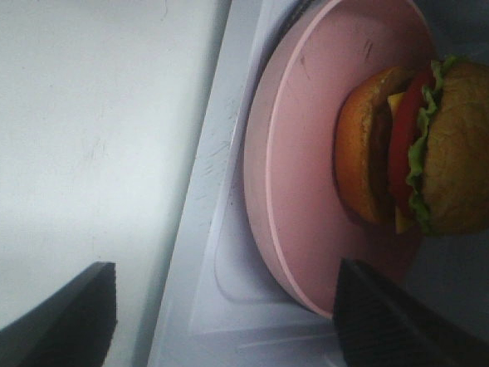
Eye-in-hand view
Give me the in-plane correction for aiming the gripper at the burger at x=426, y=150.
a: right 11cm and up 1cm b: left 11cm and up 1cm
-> a
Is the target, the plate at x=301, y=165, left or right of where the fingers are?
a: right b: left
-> a
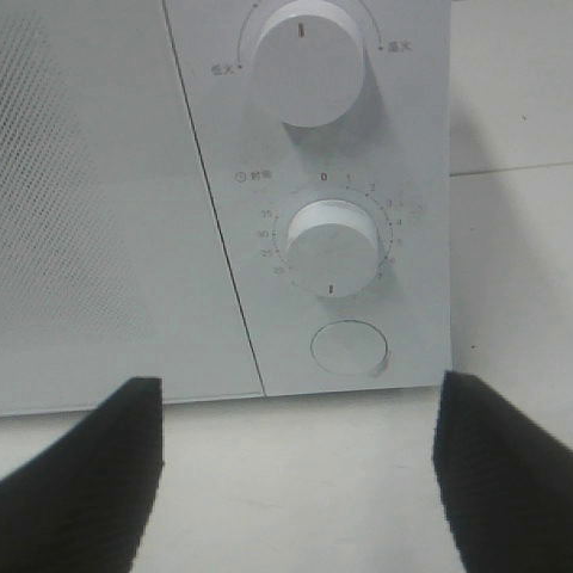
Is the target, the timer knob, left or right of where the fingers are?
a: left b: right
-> b
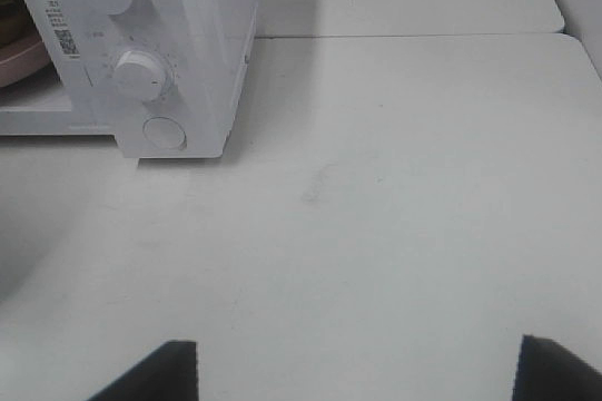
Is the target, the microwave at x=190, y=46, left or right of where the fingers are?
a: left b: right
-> a
